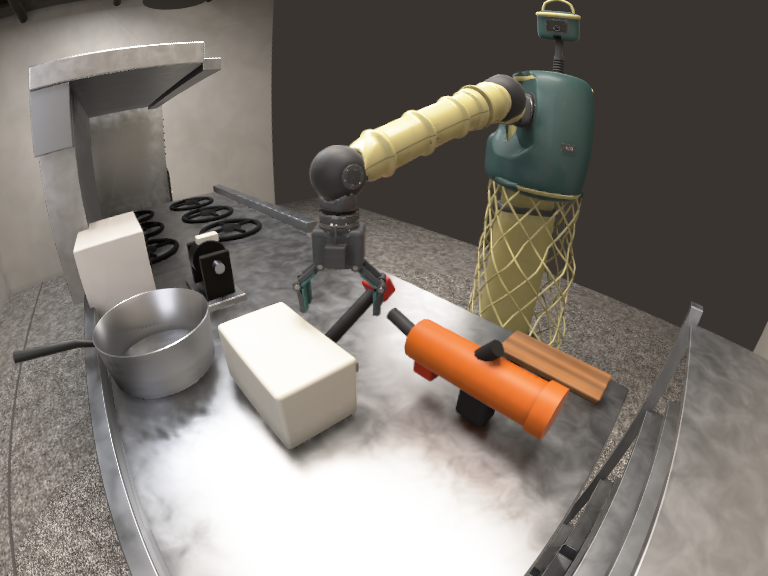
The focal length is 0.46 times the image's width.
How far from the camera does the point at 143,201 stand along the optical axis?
2017 millimetres

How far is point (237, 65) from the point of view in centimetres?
348.3

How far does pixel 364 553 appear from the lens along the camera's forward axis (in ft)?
1.149

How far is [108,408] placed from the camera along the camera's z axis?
0.452 metres

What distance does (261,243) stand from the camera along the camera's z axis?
128.1 centimetres

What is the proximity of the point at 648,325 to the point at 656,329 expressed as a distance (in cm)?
8.2

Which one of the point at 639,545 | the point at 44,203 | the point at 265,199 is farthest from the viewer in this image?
the point at 265,199

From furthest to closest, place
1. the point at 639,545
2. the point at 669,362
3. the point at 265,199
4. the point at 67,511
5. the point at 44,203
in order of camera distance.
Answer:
1. the point at 265,199
2. the point at 44,203
3. the point at 67,511
4. the point at 669,362
5. the point at 639,545

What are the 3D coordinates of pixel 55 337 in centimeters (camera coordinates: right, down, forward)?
(-257.5, 38.8, 191.2)

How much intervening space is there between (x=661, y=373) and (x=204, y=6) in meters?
4.944

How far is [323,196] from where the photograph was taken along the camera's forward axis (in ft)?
1.643

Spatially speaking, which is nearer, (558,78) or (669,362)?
(669,362)

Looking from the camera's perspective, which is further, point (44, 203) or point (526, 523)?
point (44, 203)

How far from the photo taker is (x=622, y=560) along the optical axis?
297mm

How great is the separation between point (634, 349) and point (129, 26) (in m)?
5.636

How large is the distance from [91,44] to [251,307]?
4007 mm

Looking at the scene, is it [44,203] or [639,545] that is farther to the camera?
[44,203]

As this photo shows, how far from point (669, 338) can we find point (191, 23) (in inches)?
225.78

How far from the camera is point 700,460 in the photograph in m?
0.262

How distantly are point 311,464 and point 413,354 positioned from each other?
0.245 m

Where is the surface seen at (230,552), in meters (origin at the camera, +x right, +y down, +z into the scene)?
(-0.192, 0.332, 0.328)

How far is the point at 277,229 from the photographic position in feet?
4.701

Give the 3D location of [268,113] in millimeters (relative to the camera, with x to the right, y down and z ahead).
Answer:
(-1499, -2264, 4051)
